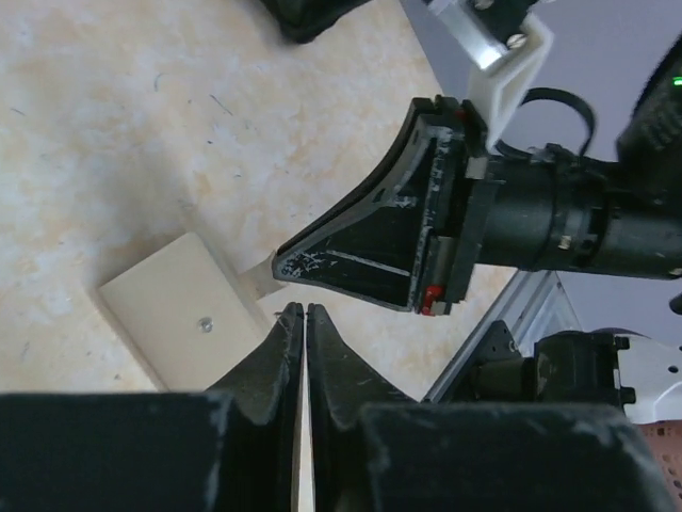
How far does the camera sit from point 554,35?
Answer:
61.3 cm
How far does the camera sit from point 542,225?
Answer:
22.2 cm
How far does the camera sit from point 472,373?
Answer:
51.4 cm
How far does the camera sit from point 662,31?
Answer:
55.7 cm
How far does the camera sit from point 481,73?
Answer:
19.5 cm
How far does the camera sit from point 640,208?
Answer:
21.9 cm
